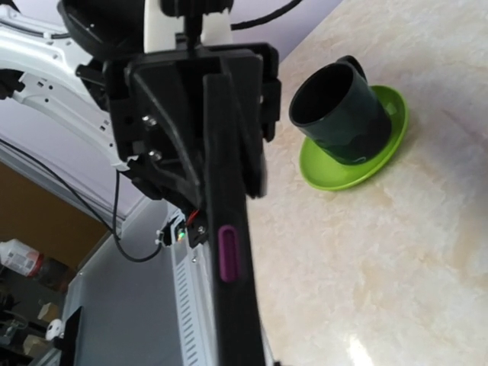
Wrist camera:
Ignore everything else; how wide is the dark mug at (x=336, y=108), in centimetres? A rough figure will do. Just the number.
=> 8
